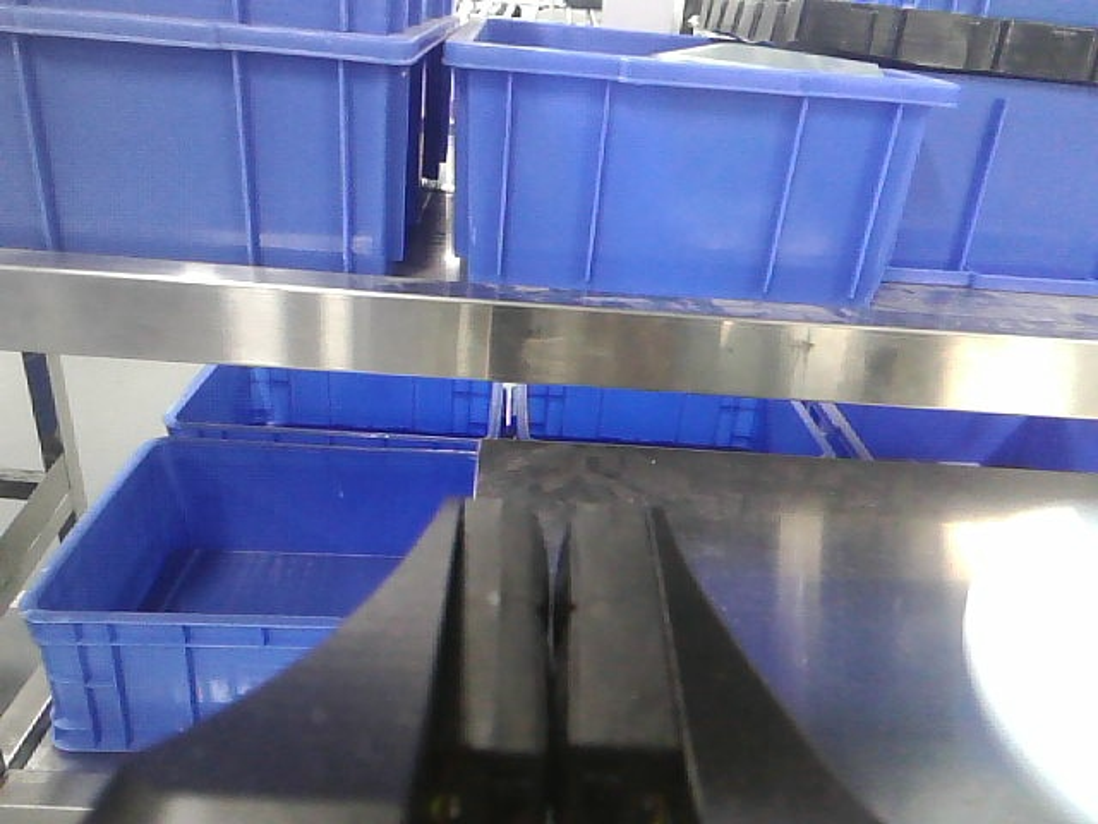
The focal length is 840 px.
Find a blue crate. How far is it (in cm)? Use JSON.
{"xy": [688, 179], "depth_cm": 59.6}
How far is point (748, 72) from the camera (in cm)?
55.9
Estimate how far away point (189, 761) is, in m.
0.061
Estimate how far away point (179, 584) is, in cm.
105.6
